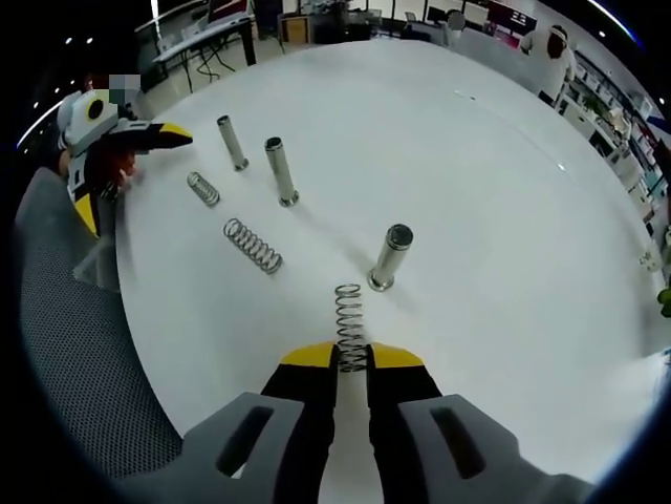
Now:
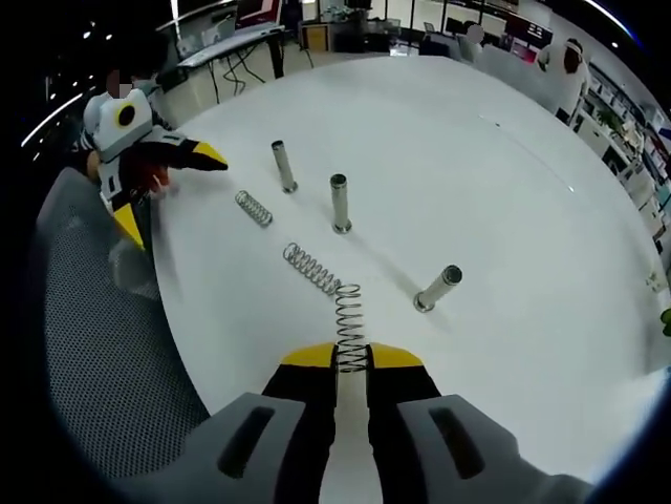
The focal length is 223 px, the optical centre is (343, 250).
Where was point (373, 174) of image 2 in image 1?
[330, 146]
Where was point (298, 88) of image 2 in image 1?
[269, 74]
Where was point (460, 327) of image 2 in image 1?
[428, 310]
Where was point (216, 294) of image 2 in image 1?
[164, 278]
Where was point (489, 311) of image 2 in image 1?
[464, 291]
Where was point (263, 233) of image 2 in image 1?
[211, 212]
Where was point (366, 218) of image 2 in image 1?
[319, 193]
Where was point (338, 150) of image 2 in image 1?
[296, 126]
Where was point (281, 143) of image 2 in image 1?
[227, 118]
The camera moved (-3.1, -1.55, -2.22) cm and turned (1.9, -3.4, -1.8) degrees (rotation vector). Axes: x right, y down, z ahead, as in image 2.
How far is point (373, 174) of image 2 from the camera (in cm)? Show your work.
Same point in image 1: (330, 146)
Lens distortion: too large to triangulate
Depth ≈ 23.6 cm
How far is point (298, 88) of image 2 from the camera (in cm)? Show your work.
Same point in image 1: (269, 74)
Lens distortion: too large to triangulate
Depth ≈ 39.5 cm
